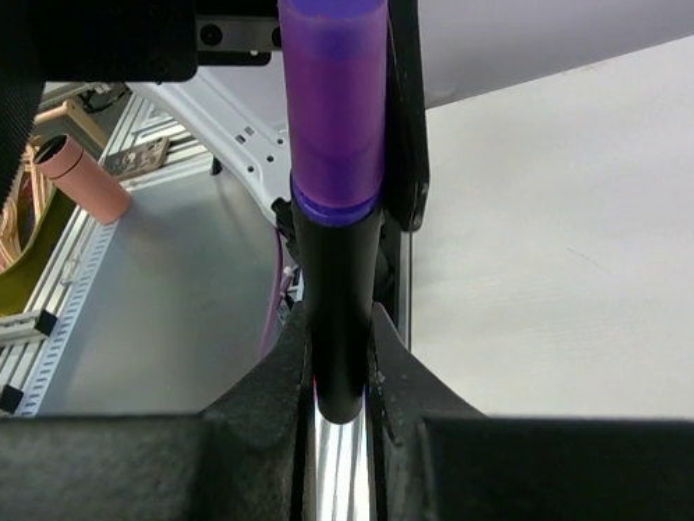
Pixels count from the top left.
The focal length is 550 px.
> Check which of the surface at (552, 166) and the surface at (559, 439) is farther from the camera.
the surface at (552, 166)
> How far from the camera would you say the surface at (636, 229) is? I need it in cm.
48 cm
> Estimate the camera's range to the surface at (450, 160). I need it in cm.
62 cm
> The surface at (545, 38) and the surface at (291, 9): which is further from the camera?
the surface at (545, 38)
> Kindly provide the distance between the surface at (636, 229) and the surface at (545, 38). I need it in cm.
31 cm
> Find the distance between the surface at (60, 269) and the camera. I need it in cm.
82 cm
